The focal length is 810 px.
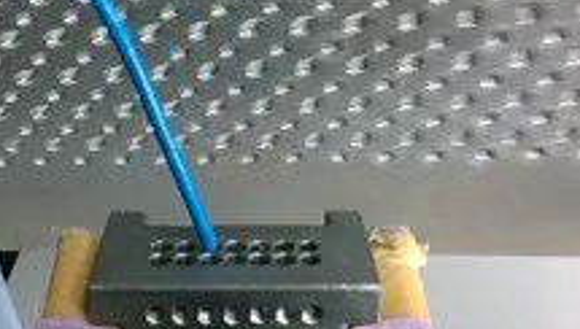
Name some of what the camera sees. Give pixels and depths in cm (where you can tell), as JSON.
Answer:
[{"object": "black connector block", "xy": [227, 273], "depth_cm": 11.4}, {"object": "blue cable", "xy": [130, 47]}]

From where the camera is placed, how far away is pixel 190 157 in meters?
0.365

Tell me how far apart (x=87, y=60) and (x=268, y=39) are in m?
0.077

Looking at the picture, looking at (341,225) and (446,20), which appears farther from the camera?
(446,20)

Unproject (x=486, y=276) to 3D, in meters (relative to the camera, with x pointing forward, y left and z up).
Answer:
(0.823, -0.193, -0.110)

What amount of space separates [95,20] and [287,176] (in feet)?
0.368

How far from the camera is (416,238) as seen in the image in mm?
392

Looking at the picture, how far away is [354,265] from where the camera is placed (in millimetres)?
116

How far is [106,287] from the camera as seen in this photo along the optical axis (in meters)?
0.112

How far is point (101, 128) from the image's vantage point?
35.6 cm

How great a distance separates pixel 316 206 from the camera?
381 millimetres

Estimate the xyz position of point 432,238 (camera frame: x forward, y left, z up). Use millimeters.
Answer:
(390, -67, -35)

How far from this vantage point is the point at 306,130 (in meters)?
0.346

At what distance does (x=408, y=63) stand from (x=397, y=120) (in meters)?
0.029

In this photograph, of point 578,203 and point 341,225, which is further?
point 578,203

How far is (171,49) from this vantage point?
0.321 metres

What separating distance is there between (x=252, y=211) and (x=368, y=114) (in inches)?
3.30

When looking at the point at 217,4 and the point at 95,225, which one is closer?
the point at 217,4
